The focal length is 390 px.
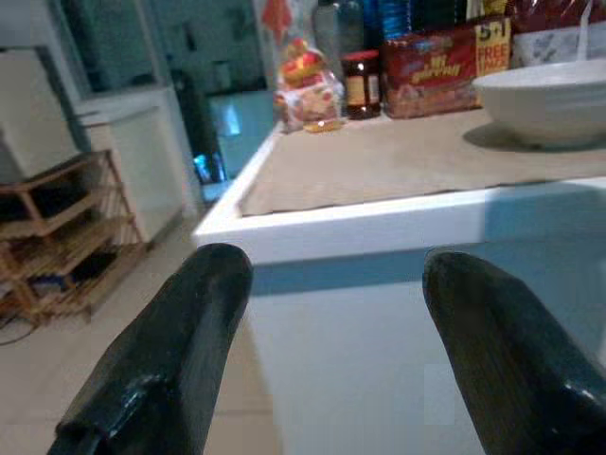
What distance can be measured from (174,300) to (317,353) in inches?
12.23

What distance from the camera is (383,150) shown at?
1.486ft

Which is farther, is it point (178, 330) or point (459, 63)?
point (459, 63)

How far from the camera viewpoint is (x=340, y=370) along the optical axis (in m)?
0.370

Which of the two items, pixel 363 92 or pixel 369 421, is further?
pixel 363 92

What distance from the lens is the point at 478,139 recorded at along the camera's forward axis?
0.435 meters

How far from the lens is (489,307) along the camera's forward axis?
0.072 metres

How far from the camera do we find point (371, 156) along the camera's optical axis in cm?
43.5

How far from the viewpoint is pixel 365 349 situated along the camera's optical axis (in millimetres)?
356

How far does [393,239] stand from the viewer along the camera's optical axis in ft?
0.947

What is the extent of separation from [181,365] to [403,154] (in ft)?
1.308

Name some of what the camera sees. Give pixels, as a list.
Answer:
- bowl (548,96)

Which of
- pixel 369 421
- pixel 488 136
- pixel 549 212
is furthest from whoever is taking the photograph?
pixel 488 136

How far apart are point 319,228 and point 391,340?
5.30 inches

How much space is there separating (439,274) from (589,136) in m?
0.322

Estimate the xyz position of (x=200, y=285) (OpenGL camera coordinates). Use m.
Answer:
(-0.021, -0.012, -0.076)

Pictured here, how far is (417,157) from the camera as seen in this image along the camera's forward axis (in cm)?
40.6

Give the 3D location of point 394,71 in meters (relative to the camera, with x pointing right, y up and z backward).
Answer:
(0.131, 0.232, -0.571)
